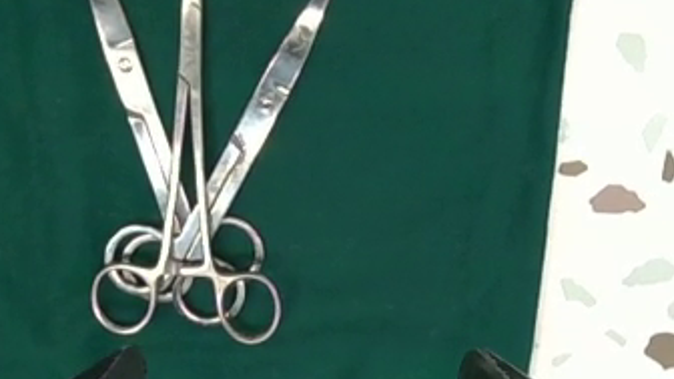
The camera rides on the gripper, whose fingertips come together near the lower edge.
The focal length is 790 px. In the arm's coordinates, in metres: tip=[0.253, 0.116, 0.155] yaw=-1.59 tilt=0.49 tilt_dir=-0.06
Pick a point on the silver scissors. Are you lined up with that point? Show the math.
Silver scissors: at (273, 91)
Going straight down, the gripper lands at: (297, 169)
Gap right in the picture ≈ -0.008 m
Gap up in the picture ≈ 0.029 m
Picture right, in the arm's axes = (cos(yaw), sin(yaw)) = (cos(-1.59), sin(-1.59)) = (-0.019, -1.000)
Picture up, in the arm's axes = (-sin(yaw), cos(yaw)) = (1.000, -0.019)
Move = gap right · picture right + gap up · picture up = -0.008 · (-0.019, -1.000) + 0.029 · (1.000, -0.019) = (0.029, 0.007) m
Target = tip + move = (0.253, 0.116) + (0.029, 0.007) = (0.282, 0.123) m
Length of the move = √(0.029² + 0.007²) = 0.030 m
Lined up (within 0.02 m)? 0.030 ≥ 0.02, so no
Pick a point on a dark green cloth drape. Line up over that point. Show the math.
Dark green cloth drape: at (398, 189)
Going straight down, the gripper lands at: (297, 169)
Gap right in the picture ≈ 0.036 m
Gap up in the picture ≈ -0.007 m
Picture right, in the arm's axes = (cos(yaw), sin(yaw)) = (cos(-1.59), sin(-1.59)) = (-0.019, -1.000)
Picture up, in the arm's axes = (-sin(yaw), cos(yaw)) = (1.000, -0.019)
Move = gap right · picture right + gap up · picture up = 0.036 · (-0.019, -1.000) + (-0.007) · (1.000, -0.019) = (-0.008, -0.036) m
Target = tip + move = (0.253, 0.116) + (-0.008, -0.036) = (0.245, 0.080) m
Length of the move = √((-0.008)² + (-0.036)²) = 0.037 m
Lined up to begin with (within 0.02 m)? 0.037 ≥ 0.02, so no
